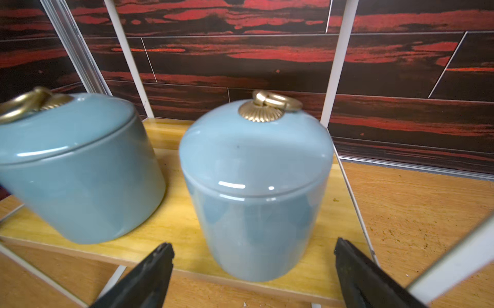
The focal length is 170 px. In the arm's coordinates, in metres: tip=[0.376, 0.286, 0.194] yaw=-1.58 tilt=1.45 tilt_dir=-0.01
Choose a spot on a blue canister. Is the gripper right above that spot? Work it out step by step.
Blue canister: at (79, 167)
Where the gripper would land: (251, 250)
Error right in the picture: about -0.093 m
Error up in the picture: about 0.022 m
Picture right, in the arm's axes = (cos(yaw), sin(yaw)) = (cos(-1.58), sin(-1.58)) = (-0.009, -1.000)
Picture up, in the arm's axes = (-sin(yaw), cos(yaw)) = (1.000, -0.009)
Move = error right * picture right + error up * picture up = -0.093 * (-0.009, -1.000) + 0.022 * (1.000, -0.009) = (0.023, 0.093) m
Target = tip + move = (0.376, 0.286) + (0.023, 0.093) = (0.399, 0.379) m
Length of the move = sqrt(0.023^2 + 0.093^2) = 0.096 m
Lined up (within 0.02 m)? 0.096 >= 0.02, so no
